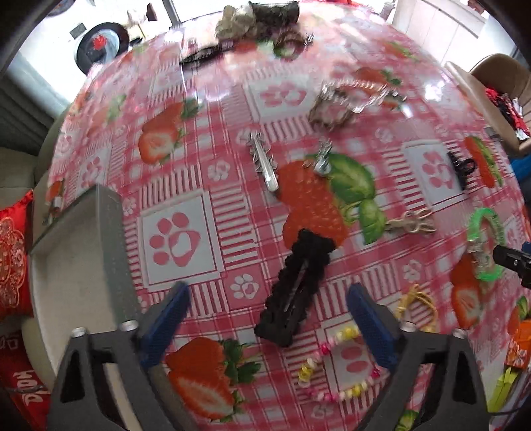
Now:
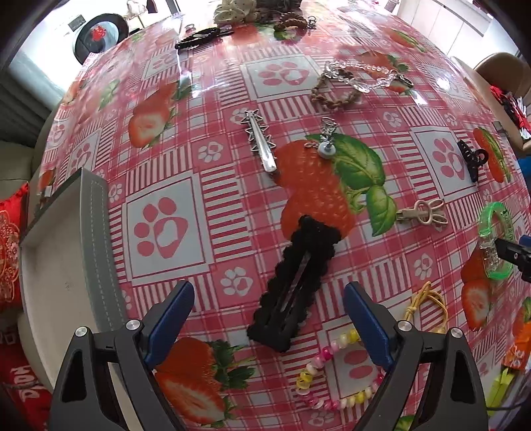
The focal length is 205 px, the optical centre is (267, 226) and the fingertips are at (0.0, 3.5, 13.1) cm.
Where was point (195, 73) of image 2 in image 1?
[200, 92]
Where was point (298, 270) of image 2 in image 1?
[298, 276]
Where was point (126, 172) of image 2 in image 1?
[139, 188]
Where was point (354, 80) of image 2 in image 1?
[349, 99]
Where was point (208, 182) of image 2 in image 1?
[218, 199]
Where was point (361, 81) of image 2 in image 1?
[355, 100]
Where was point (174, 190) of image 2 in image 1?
[186, 206]
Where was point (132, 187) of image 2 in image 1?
[146, 202]
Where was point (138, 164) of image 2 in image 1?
[151, 181]
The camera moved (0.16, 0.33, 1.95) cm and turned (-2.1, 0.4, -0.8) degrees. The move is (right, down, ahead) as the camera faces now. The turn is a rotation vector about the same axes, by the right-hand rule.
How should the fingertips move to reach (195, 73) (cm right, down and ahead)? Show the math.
Same point in image 1: (200, 92)
Lens distortion: too large to triangulate
Depth ≈ 16.9 cm
Right of the camera ≈ -7.9 cm
Down from the camera ≈ -16.8 cm
Offset = (right, down, depth) − fingertips = (-7.9, -16.8, 16.9) − (0.0, 3.5, 13.1) = (-7.9, -20.3, 3.8) cm
Between the fingers? no
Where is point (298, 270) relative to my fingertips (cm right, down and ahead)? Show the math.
Same point in image 1: (298, 276)
Lens distortion: small
Corrected for the turn = (298, 276) rotated by (2.1, -0.4, 0.8) degrees = (296, 268)
Disparity in x = 296 − 298 = -2 px, too small to triangulate
Depth ≈ 12.0 cm
Right of the camera = (x − centre x) × depth / focal length = (298 − 267) × 12.0 / 205 = 1.8 cm
Down from the camera = (y − centre y) × depth / focal length = (270 − 226) × 12.0 / 205 = 2.6 cm
Offset = (right, down, depth) − fingertips = (1.8, 2.6, 12.0) − (0.0, 3.5, 13.1) = (1.8, -0.9, -1.1) cm
Between the fingers? maybe
